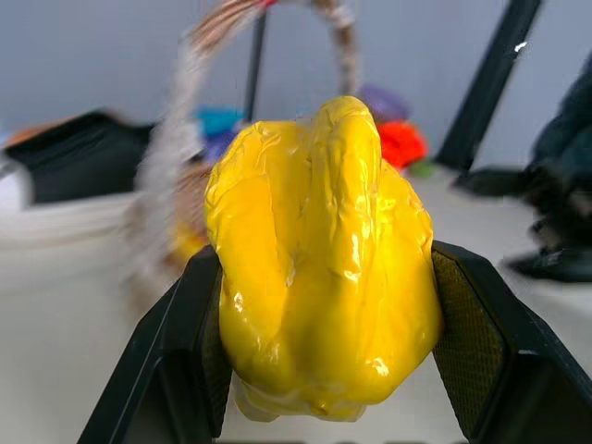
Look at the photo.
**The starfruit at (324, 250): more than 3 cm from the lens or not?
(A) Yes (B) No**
A

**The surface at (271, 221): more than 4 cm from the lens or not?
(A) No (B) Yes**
B

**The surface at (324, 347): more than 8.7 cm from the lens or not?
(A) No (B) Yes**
A

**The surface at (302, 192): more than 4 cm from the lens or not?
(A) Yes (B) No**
A

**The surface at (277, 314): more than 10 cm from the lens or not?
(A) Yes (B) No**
B

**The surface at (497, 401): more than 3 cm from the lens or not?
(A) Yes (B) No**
A

